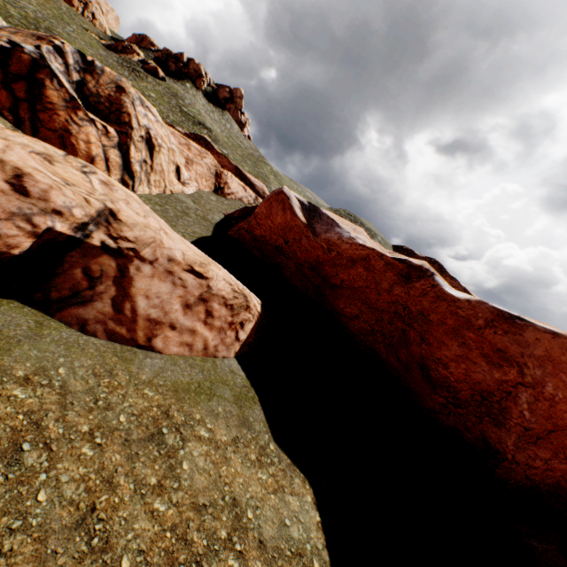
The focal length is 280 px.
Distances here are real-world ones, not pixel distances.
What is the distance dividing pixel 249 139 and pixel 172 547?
250 ft

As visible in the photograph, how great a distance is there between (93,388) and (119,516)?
10.8ft

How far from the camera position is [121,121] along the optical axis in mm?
18297

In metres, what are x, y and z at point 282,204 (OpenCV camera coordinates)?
(-0.09, -5.46, 19.52)

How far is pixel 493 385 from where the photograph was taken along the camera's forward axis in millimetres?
13227

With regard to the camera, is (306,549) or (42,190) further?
(42,190)

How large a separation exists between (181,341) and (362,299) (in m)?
11.3

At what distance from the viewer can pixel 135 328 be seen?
9.91m

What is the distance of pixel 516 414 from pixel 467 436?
311cm

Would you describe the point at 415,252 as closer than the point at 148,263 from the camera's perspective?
No

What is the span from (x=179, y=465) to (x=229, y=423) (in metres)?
2.08

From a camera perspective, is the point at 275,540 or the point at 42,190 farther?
the point at 42,190

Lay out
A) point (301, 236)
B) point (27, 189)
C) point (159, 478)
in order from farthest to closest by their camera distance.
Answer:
1. point (301, 236)
2. point (27, 189)
3. point (159, 478)

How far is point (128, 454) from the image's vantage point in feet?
23.4

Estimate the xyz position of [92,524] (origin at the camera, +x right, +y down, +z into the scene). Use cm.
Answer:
(-391, 495, 581)

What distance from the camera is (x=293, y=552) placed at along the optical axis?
7.39 metres

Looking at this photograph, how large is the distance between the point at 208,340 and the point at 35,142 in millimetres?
10461

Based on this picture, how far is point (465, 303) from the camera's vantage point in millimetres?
13555

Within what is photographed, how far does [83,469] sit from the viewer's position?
6.44m

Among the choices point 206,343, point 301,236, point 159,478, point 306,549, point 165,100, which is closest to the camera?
point 159,478

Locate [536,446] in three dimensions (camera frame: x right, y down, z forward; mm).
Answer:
(12024, 7770, 13477)

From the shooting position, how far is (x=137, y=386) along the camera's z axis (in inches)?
343

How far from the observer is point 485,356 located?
13266 mm
